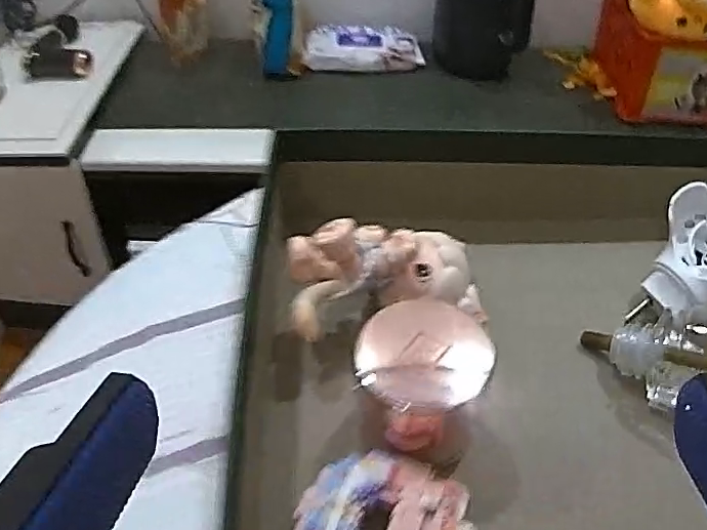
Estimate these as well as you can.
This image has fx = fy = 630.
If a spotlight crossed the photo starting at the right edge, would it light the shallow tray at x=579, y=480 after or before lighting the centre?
Before.
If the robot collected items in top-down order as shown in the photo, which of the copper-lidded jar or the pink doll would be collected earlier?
The pink doll.
